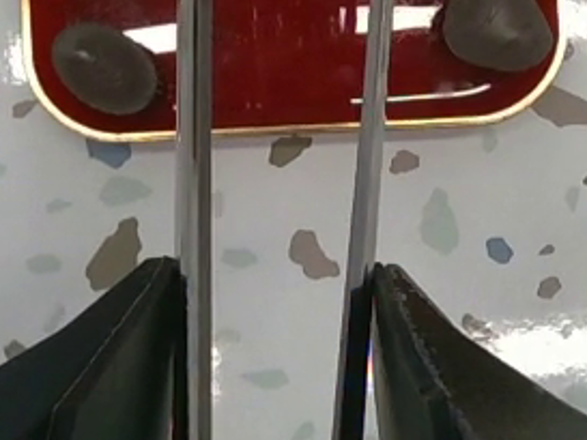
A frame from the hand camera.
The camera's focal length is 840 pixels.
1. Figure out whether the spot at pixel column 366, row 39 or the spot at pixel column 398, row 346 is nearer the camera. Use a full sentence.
In the depth comparison of the spot at pixel column 398, row 346 and the spot at pixel column 366, row 39, the closer one is the spot at pixel column 398, row 346.
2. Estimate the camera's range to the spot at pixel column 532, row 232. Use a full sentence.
Along the camera's viewing axis, the spot at pixel column 532, row 232 is 0.276 m out.
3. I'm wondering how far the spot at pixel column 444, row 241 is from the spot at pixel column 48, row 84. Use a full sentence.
Between the spot at pixel column 48, row 84 and the spot at pixel column 444, row 241, the distance is 0.136 m.
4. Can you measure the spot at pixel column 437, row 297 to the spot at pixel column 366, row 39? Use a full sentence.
The 3D distance between the spot at pixel column 437, row 297 and the spot at pixel column 366, row 39 comes to 0.088 m.
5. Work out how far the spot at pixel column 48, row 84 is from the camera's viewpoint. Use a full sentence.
The estimated depth of the spot at pixel column 48, row 84 from the camera is 0.258 m.
